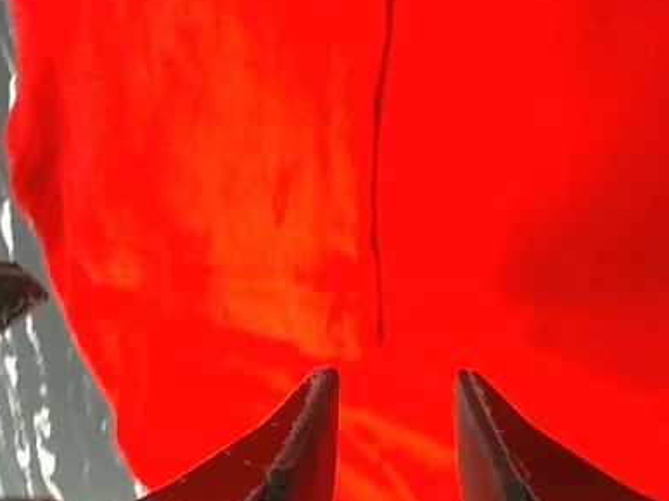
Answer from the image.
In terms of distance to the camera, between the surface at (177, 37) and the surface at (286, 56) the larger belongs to the surface at (177, 37).
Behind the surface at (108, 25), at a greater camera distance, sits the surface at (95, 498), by 0.138 m.
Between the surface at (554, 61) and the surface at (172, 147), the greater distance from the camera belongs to the surface at (172, 147).
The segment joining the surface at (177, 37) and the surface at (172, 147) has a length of 0.037 m.
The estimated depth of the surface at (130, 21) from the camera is 0.243 m.
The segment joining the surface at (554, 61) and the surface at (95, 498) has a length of 0.363 m.
